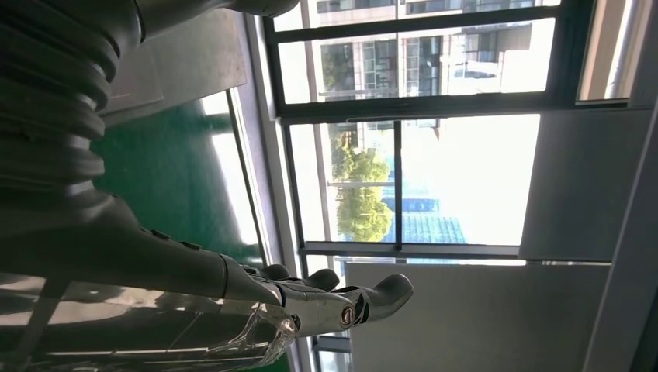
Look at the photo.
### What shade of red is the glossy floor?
The floor is green, not red.

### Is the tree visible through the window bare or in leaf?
It is in leaf.

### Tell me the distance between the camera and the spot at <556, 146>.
1.50m

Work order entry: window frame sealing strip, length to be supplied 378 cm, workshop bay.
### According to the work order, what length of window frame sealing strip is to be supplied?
The length of sealing strip to be supplied is 378 cm.

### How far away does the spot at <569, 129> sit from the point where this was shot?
1.47m

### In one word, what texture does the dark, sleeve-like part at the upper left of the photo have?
Ribbed

